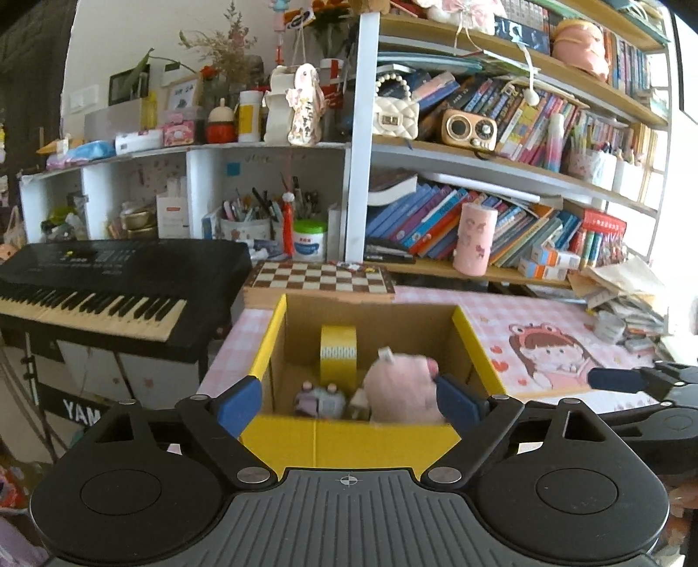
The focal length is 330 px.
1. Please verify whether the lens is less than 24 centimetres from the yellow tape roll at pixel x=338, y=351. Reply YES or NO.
NO
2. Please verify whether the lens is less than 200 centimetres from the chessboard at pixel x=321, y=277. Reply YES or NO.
YES
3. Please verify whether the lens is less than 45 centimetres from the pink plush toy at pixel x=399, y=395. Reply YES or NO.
YES
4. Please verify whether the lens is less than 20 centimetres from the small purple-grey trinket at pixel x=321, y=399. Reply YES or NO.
NO
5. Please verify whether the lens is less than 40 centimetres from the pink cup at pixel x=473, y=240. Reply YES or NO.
NO
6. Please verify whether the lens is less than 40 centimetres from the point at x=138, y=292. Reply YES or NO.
NO
